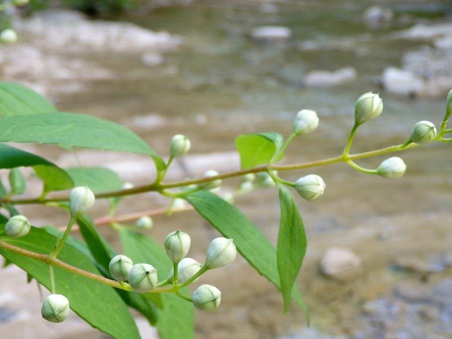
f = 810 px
The breadth of the pebble at (341,264) is about 0.11 m.
At its longest, the white rock at (330,77) measures roughly 0.28 m.
In this photo, of the white rock at (330,77) and the pebble at (341,264), the more distant one is the white rock.
